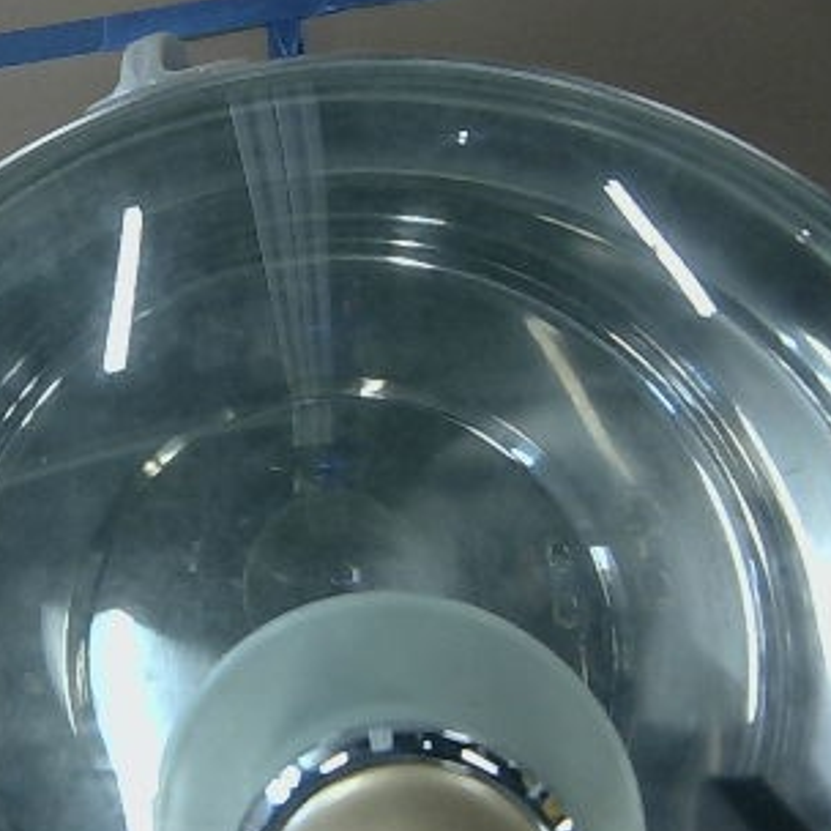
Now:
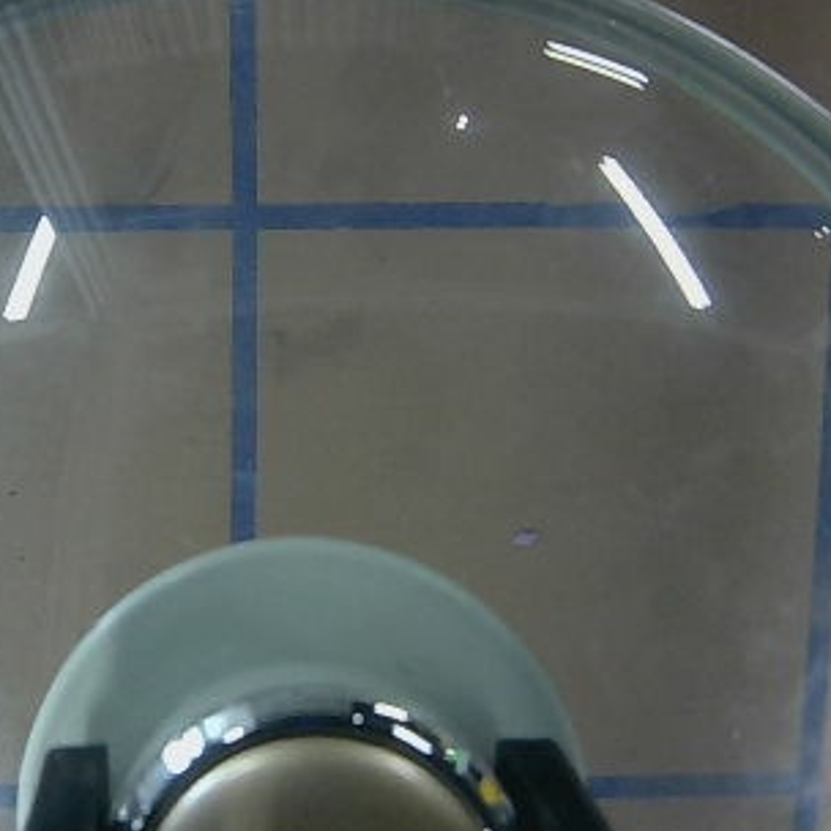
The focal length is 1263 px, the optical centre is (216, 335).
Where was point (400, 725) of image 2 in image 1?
moved
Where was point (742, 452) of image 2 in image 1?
out of view
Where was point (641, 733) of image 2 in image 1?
out of view
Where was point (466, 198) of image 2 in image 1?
out of view
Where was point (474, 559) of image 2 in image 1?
out of view
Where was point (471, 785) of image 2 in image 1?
moved
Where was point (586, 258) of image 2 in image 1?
out of view
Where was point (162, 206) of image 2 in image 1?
out of view
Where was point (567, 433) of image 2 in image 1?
out of view
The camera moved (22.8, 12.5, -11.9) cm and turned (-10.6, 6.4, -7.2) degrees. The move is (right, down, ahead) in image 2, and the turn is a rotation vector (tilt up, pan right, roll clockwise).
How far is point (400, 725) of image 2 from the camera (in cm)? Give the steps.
Match in image 1: it moved, so can't triangulate
Estimated depth ≈ 13.8 cm
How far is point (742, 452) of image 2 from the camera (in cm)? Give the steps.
Match in image 1: out of view, so can't triangulate
Estimated depth ≈ 46.2 cm
